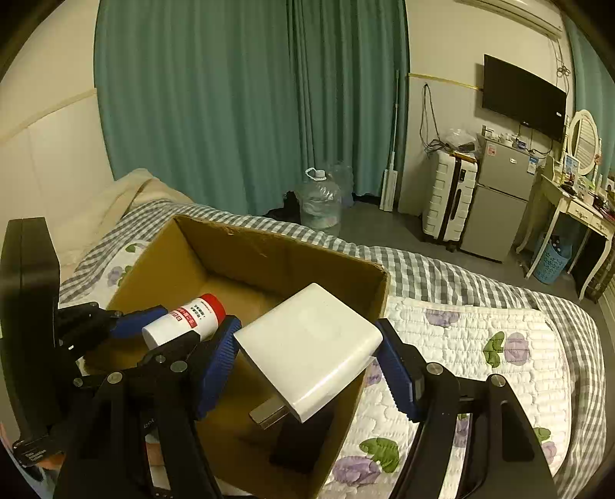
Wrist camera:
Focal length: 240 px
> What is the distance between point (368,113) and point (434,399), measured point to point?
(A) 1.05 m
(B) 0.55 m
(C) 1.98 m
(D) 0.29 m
C
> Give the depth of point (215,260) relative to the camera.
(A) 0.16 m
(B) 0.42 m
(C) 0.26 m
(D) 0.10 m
C
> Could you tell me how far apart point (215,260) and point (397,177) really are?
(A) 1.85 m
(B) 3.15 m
A
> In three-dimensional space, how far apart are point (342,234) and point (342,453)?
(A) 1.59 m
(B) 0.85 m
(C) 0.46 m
A
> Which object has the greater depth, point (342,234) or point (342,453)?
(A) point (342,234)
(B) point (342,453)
A
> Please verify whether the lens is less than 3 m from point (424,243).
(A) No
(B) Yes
B
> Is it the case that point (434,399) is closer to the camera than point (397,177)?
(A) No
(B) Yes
B
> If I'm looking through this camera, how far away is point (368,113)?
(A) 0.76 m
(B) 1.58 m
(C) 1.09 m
B
